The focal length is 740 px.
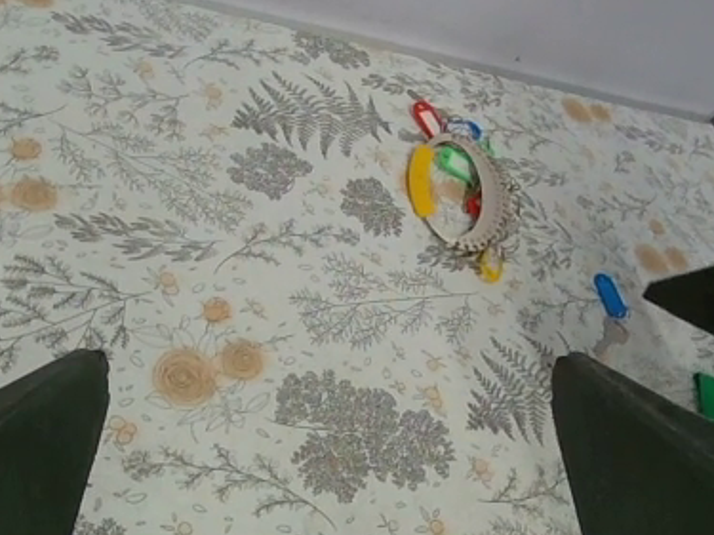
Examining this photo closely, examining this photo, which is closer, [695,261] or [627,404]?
[627,404]

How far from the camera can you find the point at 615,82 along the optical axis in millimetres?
918

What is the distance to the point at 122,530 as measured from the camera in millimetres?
394

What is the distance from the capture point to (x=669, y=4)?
2.692 ft

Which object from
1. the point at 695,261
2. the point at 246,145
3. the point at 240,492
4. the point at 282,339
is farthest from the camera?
the point at 695,261

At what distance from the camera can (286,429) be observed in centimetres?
47.0

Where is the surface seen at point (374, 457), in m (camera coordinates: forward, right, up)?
(0.485, 0.011, -0.124)

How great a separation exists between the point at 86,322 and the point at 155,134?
173 mm

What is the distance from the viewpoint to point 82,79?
559 millimetres

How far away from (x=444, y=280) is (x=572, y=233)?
7.08 inches

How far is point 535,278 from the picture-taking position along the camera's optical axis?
65.4 cm

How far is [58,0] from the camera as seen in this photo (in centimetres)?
59.4

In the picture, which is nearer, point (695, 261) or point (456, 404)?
point (456, 404)

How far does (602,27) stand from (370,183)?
1.266 feet

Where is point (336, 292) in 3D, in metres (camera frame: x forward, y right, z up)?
(0.549, -0.016, -0.018)

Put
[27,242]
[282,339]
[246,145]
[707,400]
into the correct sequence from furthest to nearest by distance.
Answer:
[707,400], [246,145], [282,339], [27,242]

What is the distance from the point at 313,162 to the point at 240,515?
0.299 metres

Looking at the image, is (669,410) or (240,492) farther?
(240,492)

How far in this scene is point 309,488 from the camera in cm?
45.4

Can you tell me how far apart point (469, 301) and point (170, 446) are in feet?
0.900

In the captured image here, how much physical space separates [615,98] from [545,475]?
0.548 m

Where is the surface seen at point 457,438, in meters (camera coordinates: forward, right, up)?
(0.522, 0.071, -0.120)

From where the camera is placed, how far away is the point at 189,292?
49.5 cm
